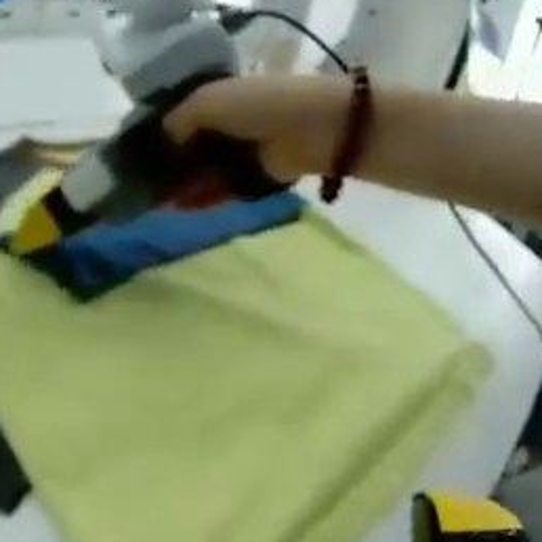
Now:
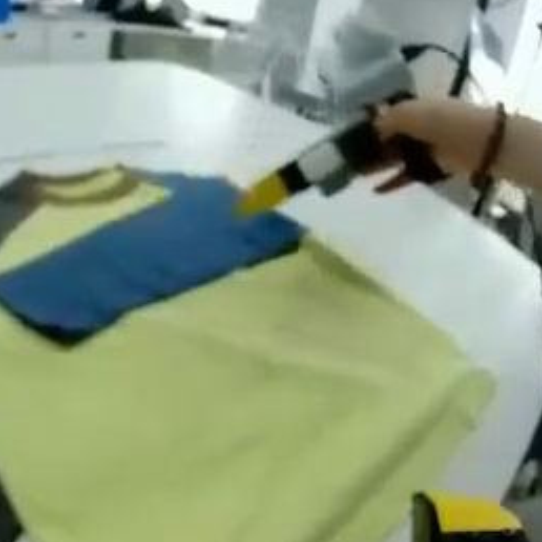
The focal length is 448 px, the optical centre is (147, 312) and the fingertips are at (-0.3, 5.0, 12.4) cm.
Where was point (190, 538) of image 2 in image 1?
[201, 497]
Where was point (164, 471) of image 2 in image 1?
[173, 430]
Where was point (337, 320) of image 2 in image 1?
[337, 290]
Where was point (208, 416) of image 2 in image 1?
[214, 377]
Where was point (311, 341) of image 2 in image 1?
[313, 309]
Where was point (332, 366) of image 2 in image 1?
[334, 335]
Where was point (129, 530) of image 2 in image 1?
[139, 488]
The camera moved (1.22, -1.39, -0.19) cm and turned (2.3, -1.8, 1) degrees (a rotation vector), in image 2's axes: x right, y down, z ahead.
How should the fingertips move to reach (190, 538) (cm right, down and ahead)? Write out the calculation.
Match in image 1: (201, 497)
Lens distortion: significant, but it mostly cancels in the depth
Corrected for the turn = (201, 497) rotated by (-2.3, 1.8, -1) degrees = (220, 518)
Disparity in x = 220 − 190 = 30 px
Pixels from centre = 220 − 147 = 73 px
Depth = (focal length × move right − pixels from centre × move ahead) ÷ disparity = (448 × 1.22 − 73 × (-0.19)) ÷ 30 = (546.56 − (-13.87)) ÷ 30 = 560.43 ÷ 30 = 18.7 cm
Right of the camera ≈ 2.0 cm
Down from the camera ≈ 10.4 cm
Offset = (right, down, depth) − fingertips = (2.0, 10.4, 18.7) − (-0.3, 5.0, 12.4) = (2.3, 5.4, 6.3) cm
If I closed now, would that point be between the fingertips? no
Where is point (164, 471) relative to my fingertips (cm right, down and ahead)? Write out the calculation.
Match in image 1: (173, 430)
Lens distortion: small
Corrected for the turn = (173, 430) rotated by (-2.3, 1.8, -1) degrees = (190, 449)
Disparity in x = 190 − 164 = 26 px
Pixels from centre = 190 − 147 = 43 px
Depth = (focal length × move right − pixels from centre × move ahead) ÷ disparity = (448 × 1.22 − 43 × (-0.19)) ÷ 26 = (546.56 − (-8.17)) ÷ 26 = 554.73 ÷ 26 = 21.3 cm
Right of the camera ≈ 0.9 cm
Down from the camera ≈ 7.9 cm
Offset = (right, down, depth) − fingertips = (0.9, 7.9, 21.3) − (-0.3, 5.0, 12.4) = (1.2, 2.9, 8.9) cm
If I closed now, would that point be between the fingertips? no
